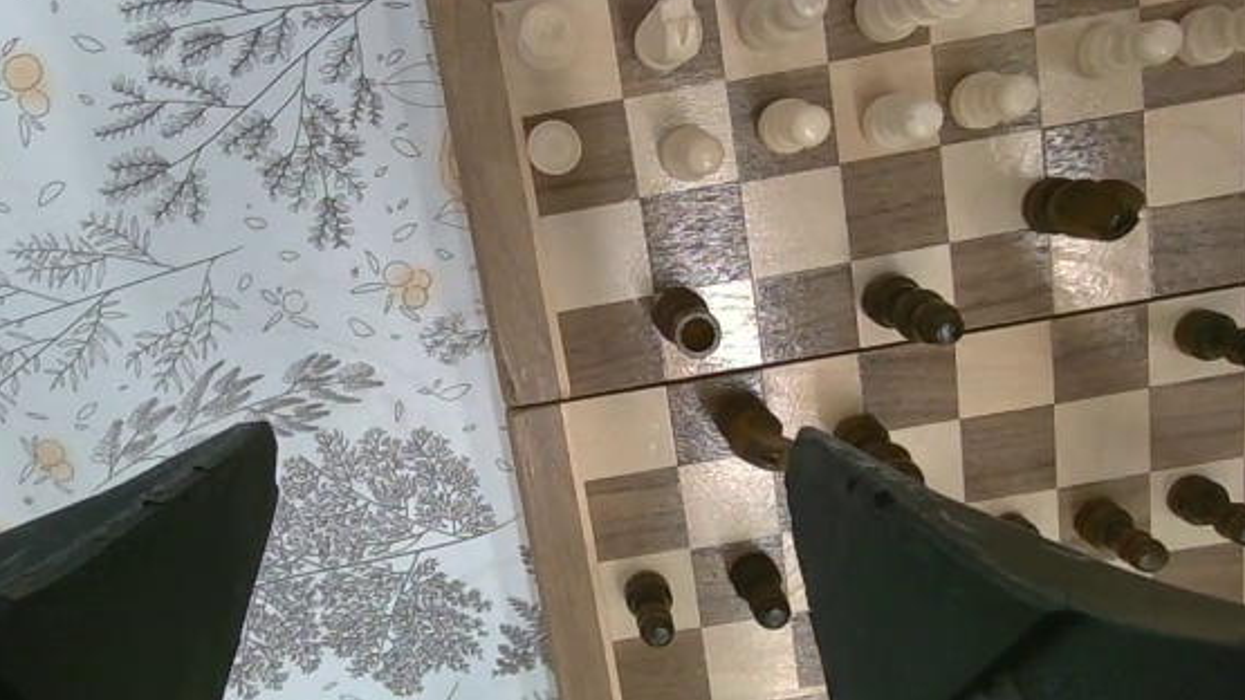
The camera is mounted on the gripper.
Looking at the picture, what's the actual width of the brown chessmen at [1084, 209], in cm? 1.6 cm
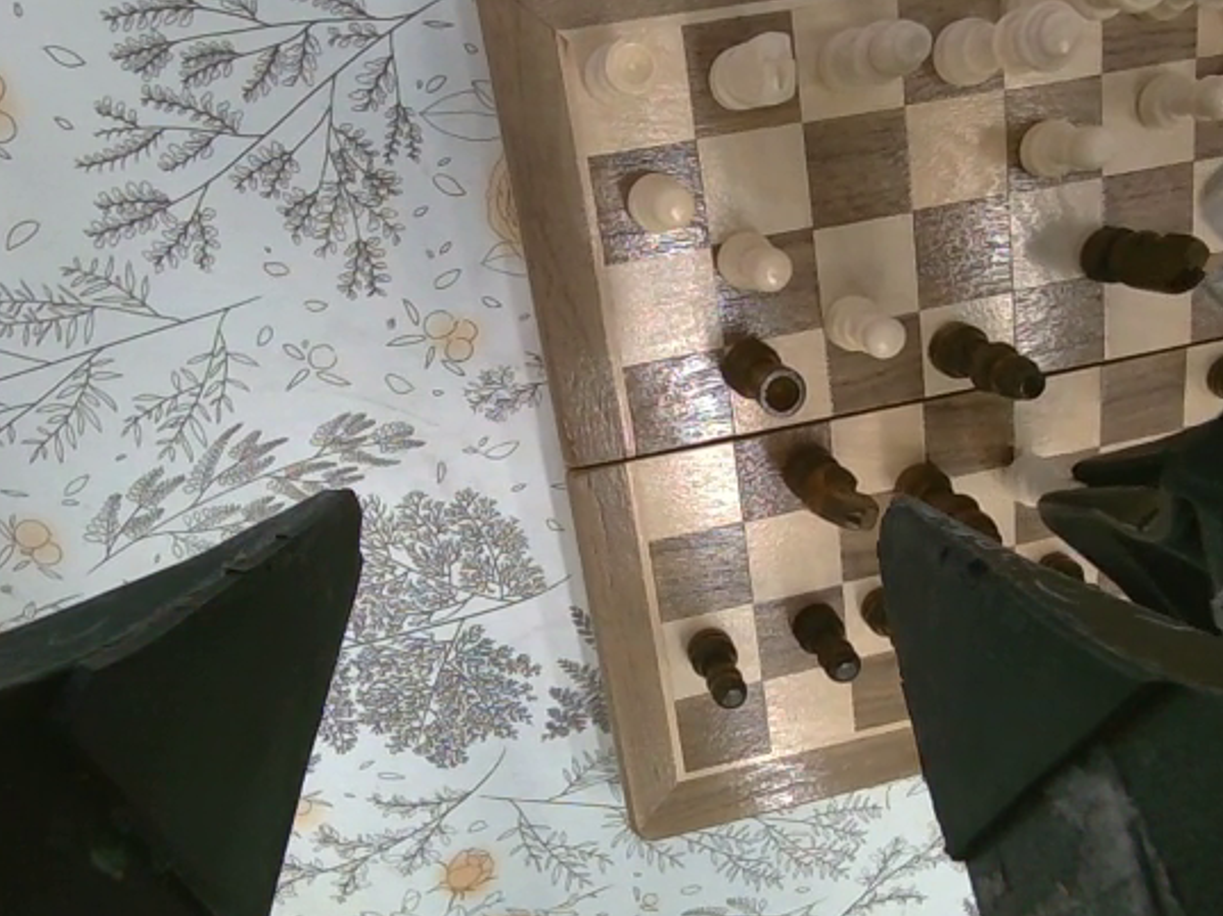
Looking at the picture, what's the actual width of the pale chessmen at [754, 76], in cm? 1.7 cm
